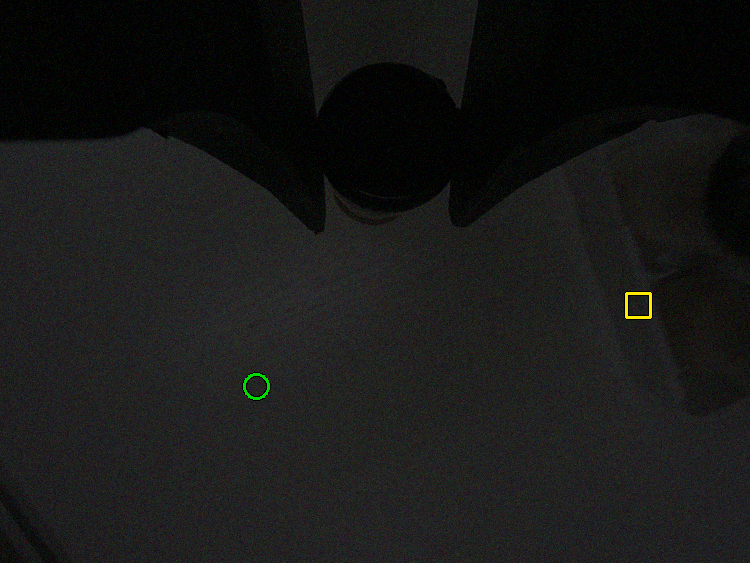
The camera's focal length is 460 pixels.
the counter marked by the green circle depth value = 29 centimetres
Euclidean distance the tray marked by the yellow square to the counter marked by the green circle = 24 centimetres
